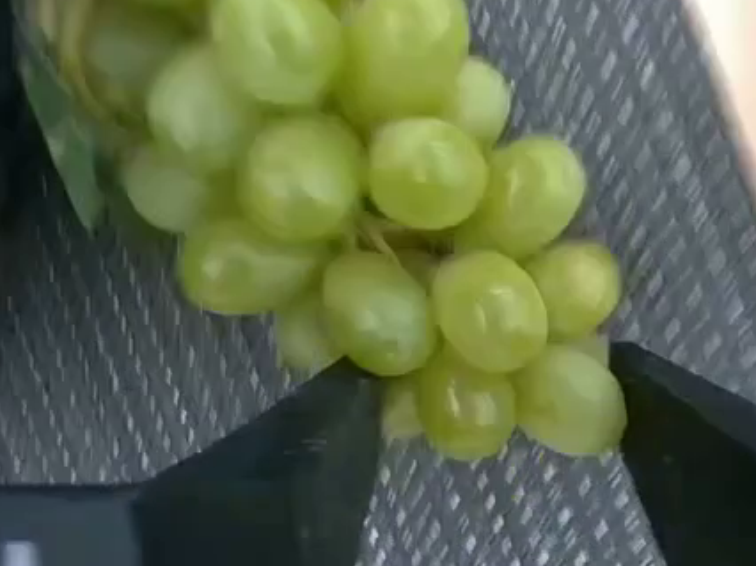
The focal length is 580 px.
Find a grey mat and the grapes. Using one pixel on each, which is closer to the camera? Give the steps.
Grey mat: at (597, 103), depth ≈ 12.6 cm
Grapes: at (387, 208), depth ≈ 8.5 cm
Comparison: 8.5 < 12.6
Closer to the camera: grapes
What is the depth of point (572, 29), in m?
0.126
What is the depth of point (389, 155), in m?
0.081
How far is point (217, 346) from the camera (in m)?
0.142
